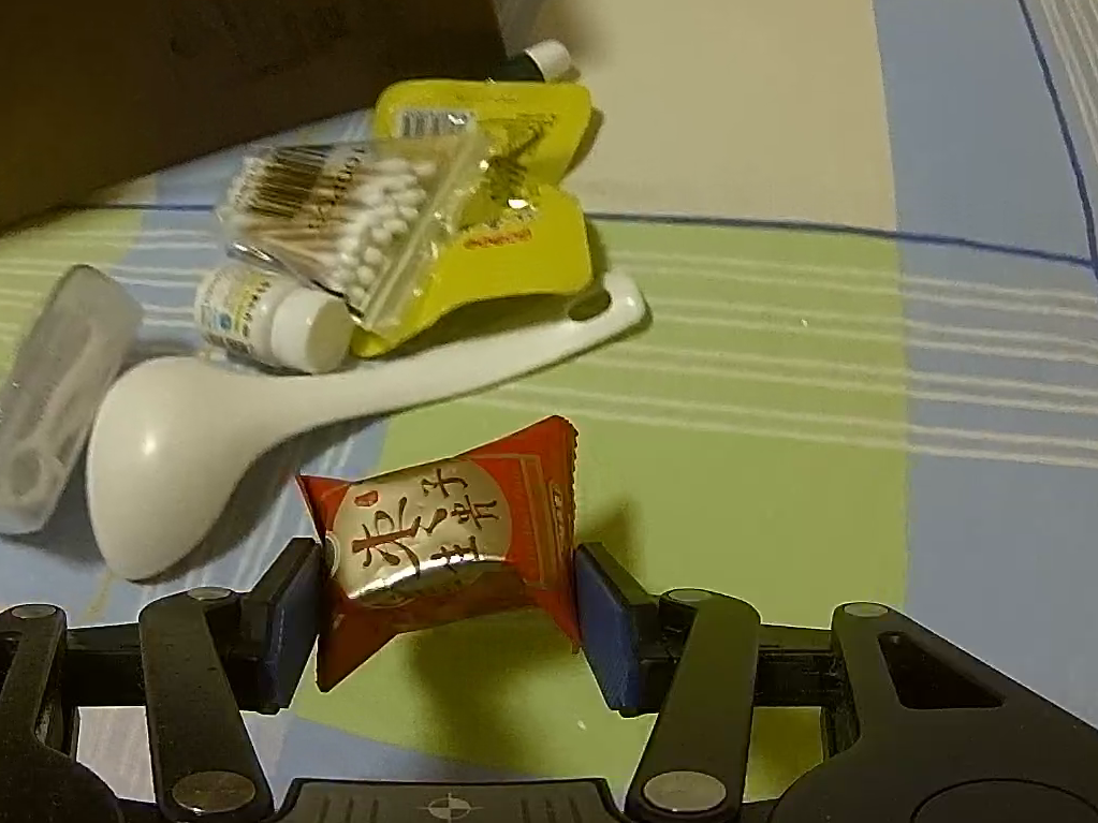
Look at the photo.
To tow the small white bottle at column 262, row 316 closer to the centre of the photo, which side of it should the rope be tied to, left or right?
right
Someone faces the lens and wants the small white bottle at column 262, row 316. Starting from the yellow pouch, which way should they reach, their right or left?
right
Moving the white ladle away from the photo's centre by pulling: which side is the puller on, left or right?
left
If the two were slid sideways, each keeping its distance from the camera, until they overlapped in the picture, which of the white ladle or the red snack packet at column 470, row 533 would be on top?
the red snack packet
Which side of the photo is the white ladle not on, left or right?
right
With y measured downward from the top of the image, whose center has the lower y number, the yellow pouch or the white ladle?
the yellow pouch
